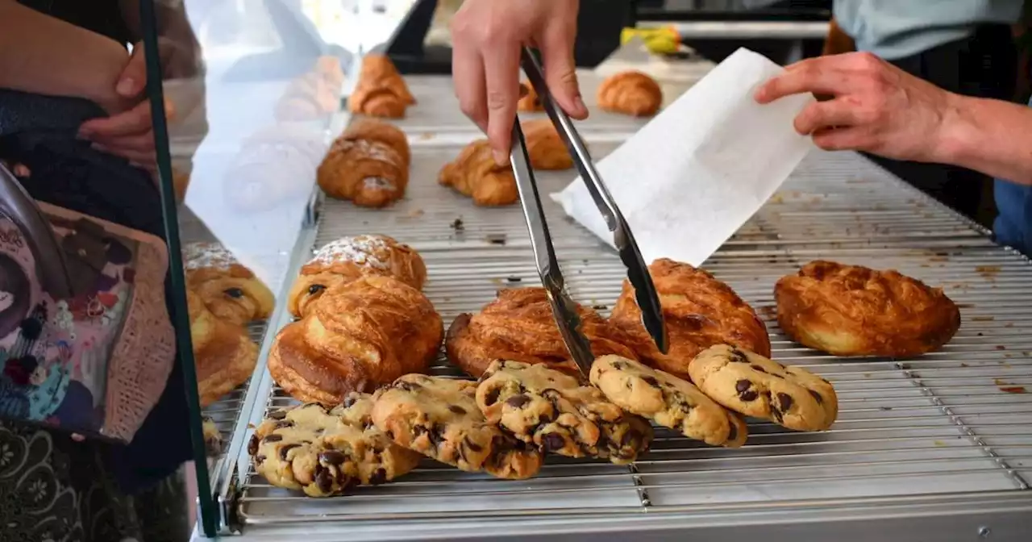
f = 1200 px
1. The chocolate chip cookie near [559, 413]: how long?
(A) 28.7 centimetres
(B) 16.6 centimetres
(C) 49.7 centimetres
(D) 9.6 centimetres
(D)
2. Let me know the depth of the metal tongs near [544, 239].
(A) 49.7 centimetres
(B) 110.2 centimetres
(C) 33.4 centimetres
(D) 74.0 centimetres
(D)
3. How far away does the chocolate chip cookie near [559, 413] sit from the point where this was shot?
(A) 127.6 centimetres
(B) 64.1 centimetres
(B)
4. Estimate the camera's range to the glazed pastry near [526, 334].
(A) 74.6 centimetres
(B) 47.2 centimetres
(A)
